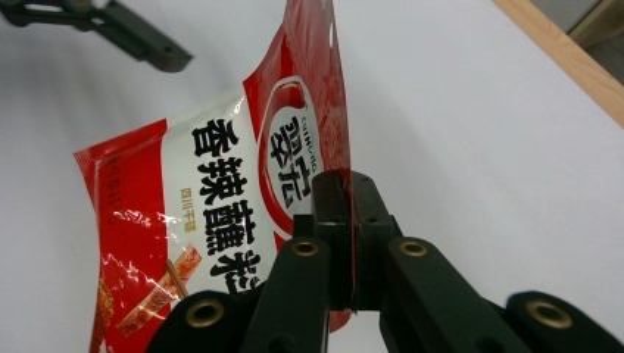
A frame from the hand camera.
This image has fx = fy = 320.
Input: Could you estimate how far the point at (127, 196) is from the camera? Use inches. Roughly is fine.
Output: 7 in
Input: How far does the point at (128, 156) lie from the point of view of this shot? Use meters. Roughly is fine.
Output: 0.19 m
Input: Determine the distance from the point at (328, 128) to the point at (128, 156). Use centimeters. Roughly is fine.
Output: 14 cm
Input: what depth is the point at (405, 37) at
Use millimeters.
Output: 315 mm
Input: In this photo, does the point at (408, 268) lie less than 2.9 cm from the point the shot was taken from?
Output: No
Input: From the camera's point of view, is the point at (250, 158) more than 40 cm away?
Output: No
